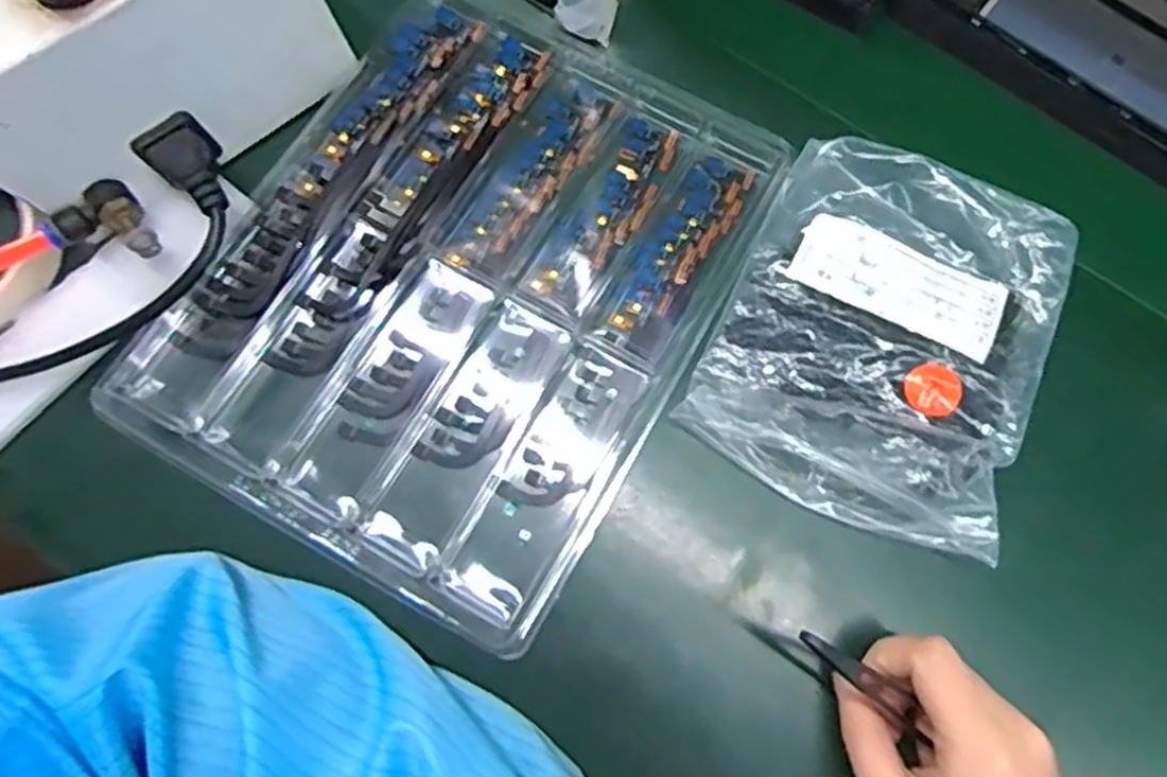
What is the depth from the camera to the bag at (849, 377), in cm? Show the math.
Opposite edges: (968, 176), (822, 516)
Real size across the view ≈ 16.8 cm
Apparent size = sqrt((968 - 822)^2 + (516 - 176)^2) = 370 px
Focal length ≈ 770 px
Depth = focal length * real size / apparent size = 770 * 16.8 / 370 = 35.0 cm
